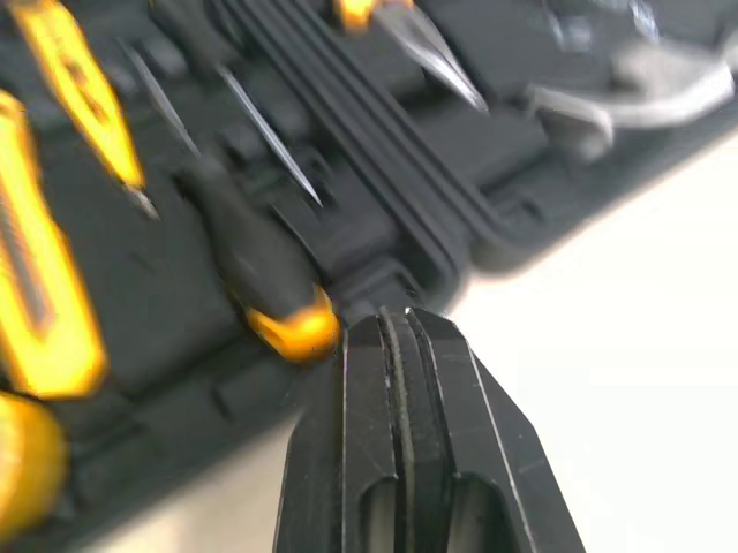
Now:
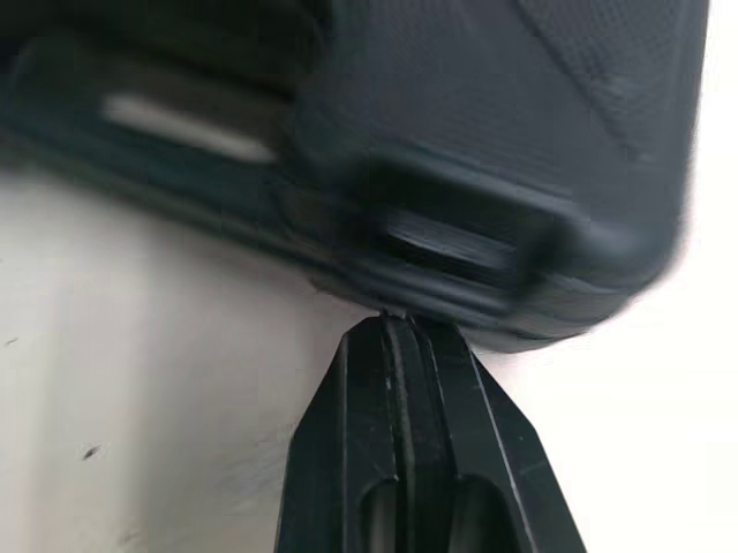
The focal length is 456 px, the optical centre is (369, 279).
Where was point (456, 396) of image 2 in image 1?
on the gripper
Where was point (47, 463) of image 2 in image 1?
out of view
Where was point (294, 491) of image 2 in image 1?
on the gripper
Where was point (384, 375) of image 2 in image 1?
on the gripper
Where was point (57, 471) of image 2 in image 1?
out of view
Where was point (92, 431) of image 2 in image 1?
out of view
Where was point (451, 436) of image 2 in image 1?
on the gripper
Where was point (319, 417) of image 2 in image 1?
on the gripper
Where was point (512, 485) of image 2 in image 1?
on the gripper
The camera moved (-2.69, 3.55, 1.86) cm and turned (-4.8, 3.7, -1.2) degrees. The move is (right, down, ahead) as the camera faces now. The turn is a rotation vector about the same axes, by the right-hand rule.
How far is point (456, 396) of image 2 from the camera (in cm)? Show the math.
Same point in image 1: it moves with the camera, so can't triangulate
Depth ≈ 6.3 cm
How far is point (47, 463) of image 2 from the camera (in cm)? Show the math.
Same point in image 1: out of view, so can't triangulate
Depth ≈ 10.4 cm
